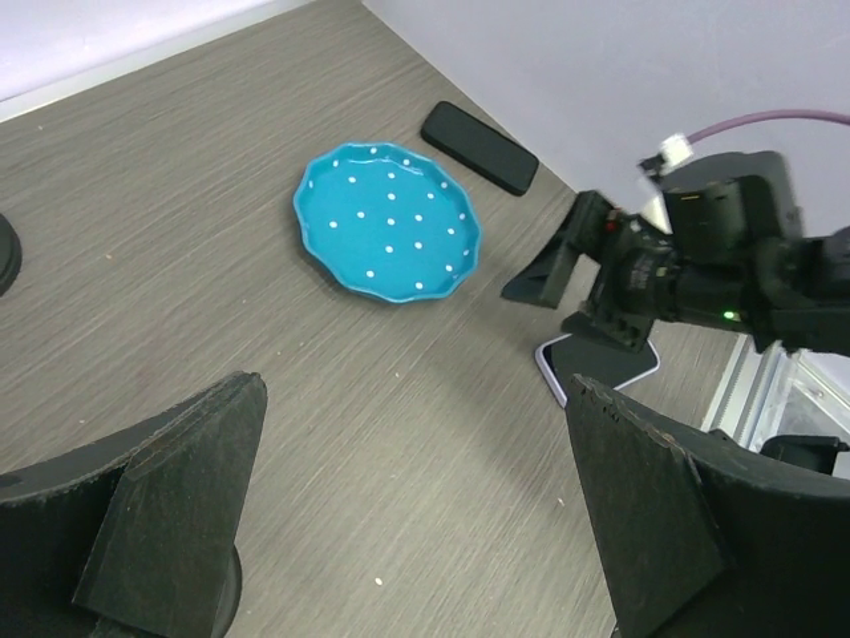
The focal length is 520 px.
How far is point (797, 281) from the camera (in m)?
0.316
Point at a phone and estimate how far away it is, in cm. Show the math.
Pixel: (453, 132)
Edge pixels: (428, 115), (532, 180)
Span in pixels = sqrt((532 - 428)^2 + (180 - 115)^2) = 123 px
True span ≈ 15.1 cm
Depth = focal length * true span / span in pixels = 520 * 15.1 / 123 = 63.8 cm
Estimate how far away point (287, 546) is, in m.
0.391
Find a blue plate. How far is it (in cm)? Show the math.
Pixel: (388, 222)
Edge pixels: (320, 157), (456, 288)
Span in pixels = sqrt((456 - 320)^2 + (288 - 157)^2) = 189 px
True span ≈ 19.4 cm
Depth = focal length * true span / span in pixels = 520 * 19.4 / 189 = 53.4 cm
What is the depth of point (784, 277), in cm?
31.7
